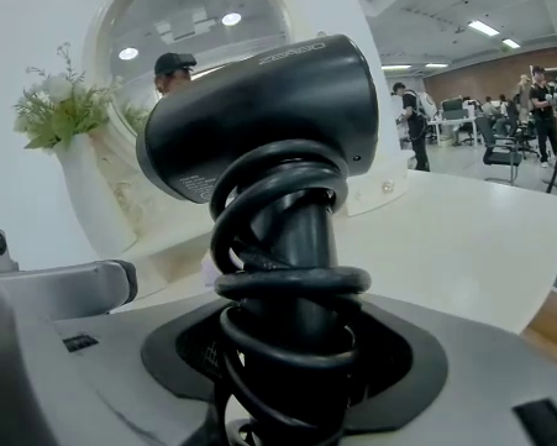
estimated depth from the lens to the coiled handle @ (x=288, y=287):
7 cm
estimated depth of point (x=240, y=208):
8 cm
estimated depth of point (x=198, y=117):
8 cm
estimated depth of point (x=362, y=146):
8 cm
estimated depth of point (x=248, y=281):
8 cm
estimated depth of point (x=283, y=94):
6 cm
